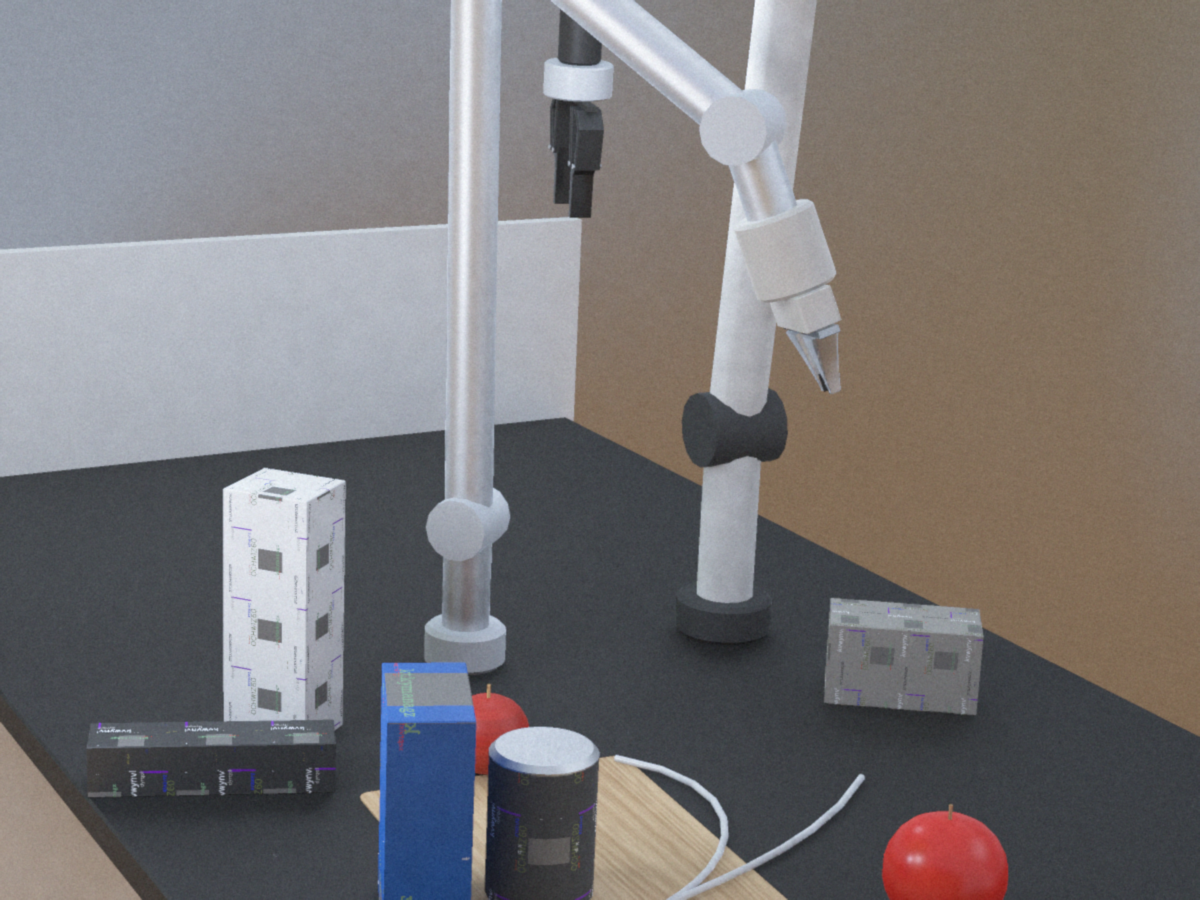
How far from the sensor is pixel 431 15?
4727 millimetres

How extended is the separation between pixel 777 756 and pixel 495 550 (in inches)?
21.51

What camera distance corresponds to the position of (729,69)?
14.208 ft

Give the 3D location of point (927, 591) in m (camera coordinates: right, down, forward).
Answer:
(0.609, 0.263, 4.299)

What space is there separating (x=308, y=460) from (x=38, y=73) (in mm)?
3191

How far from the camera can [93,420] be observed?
2498 millimetres

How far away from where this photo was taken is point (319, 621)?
178.3cm

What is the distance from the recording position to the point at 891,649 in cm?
191.7

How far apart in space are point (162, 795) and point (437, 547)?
0.35 metres

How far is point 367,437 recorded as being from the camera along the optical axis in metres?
2.67

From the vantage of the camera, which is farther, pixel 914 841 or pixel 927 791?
pixel 927 791

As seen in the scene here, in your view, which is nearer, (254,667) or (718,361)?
(254,667)

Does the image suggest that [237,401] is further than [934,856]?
Yes

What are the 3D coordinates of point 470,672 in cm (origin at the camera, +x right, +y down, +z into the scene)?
(-11.0, 18.9, 196.0)

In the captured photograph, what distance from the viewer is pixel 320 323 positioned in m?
2.60

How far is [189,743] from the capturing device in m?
1.70

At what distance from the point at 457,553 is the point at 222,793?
325mm
